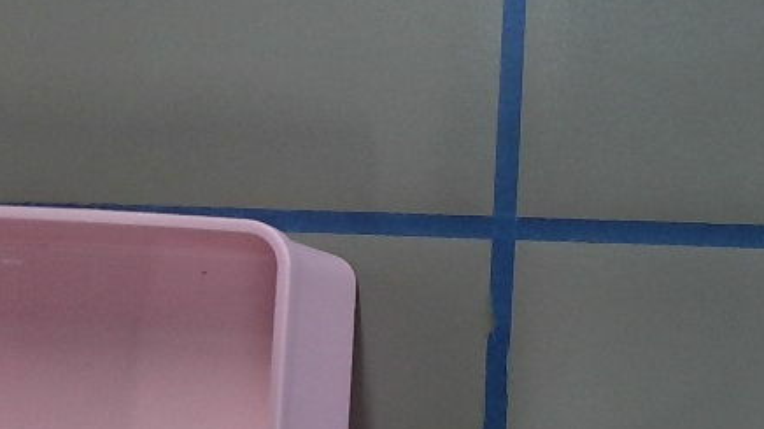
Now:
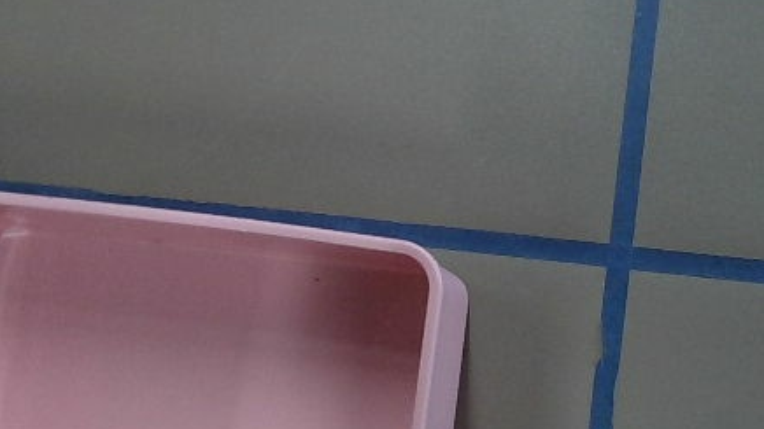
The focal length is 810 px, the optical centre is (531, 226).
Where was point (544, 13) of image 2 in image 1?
out of view
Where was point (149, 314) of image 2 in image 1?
[41, 320]
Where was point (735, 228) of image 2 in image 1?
[615, 192]
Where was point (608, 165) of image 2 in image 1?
[488, 138]
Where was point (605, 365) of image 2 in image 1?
[496, 337]
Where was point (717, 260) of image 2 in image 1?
[600, 224]
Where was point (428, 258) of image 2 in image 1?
[276, 236]
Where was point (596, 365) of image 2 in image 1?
[488, 338]
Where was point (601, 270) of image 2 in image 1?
[487, 243]
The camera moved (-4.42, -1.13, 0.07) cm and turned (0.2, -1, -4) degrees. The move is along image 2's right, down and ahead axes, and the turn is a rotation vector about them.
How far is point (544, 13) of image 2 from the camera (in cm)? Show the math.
Match in image 1: out of view, so can't triangulate
Depth ≈ 36.3 cm
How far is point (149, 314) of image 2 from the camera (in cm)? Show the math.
Match in image 1: (41, 320)
Lens distortion: small
Corrected for the turn = (41, 320) rotated by (-0.2, 1, 4) degrees = (55, 288)
Shift in x = 55 − 149 = -94 px
Pixels from centre = 55 − 531 = -476 px
Depth = (focal length × move right − pixels from centre × move ahead) ÷ shift = (810 × (-4.42) − (-476) × 0.07) ÷ (-94) = (-3580.2 − (-33.32)) ÷ (-94) = -3546.88 ÷ (-94) = 37.7 cm
